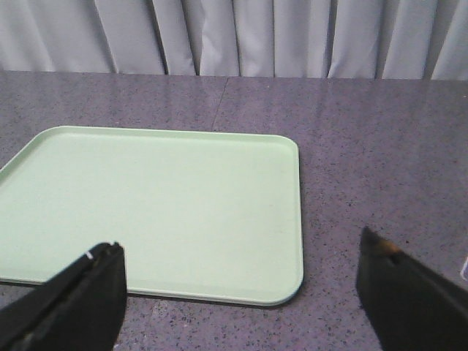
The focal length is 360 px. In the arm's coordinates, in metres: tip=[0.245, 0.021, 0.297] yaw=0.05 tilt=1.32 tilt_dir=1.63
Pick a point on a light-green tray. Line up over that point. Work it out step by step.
Light-green tray: pixel (200, 208)
Spot straight below the gripper: below the picture
Gap right in the picture ~ -0.050 m
Gap up in the picture ~ 0.232 m
Picture right, in the arm's axes = (cos(yaw), sin(yaw)) = (cos(0.05), sin(0.05)) = (0.999, 0.050)
Picture up, in the arm's axes = (-sin(yaw), cos(yaw)) = (-0.050, 0.999)
Move = gap right * picture right + gap up * picture up = -0.050 * (0.999, 0.050) + 0.232 * (-0.050, 0.999) = (-0.062, 0.229) m
Goal = tip + move = (0.245, 0.021) + (-0.062, 0.229) = (0.183, 0.250) m
Length of the move = sqrt((-0.062)**2 + 0.229**2) = 0.237 m
Lined up before moving (within 0.02 m)? 0.237 >= 0.02, so no
